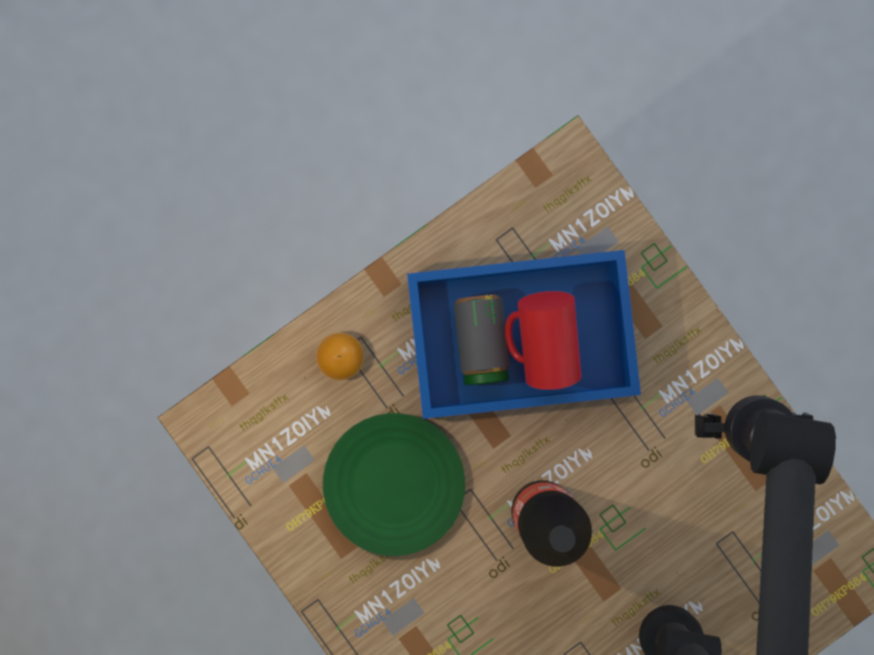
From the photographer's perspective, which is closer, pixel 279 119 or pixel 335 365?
pixel 335 365

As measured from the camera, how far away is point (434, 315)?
6.300ft

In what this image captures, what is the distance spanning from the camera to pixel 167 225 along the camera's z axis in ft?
8.888

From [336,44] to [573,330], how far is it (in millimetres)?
1152

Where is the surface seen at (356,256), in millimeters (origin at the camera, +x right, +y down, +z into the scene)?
(-162, -141, 2708)

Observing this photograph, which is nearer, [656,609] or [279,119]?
[656,609]

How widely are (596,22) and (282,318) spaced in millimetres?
869

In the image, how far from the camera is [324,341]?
1875mm

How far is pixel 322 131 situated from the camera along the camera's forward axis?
106.87 inches

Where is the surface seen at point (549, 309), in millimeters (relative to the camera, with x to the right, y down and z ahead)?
(148, -23, 1773)

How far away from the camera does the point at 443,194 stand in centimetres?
271.1

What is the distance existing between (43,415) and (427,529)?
1.116 metres

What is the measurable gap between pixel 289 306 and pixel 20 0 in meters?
0.822

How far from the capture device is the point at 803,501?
138.8 centimetres

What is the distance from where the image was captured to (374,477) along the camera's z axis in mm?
1913

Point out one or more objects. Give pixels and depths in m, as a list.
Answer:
- mug (547, 339): 1.785 m
- plate (393, 484): 1.913 m

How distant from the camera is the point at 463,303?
73.17 inches
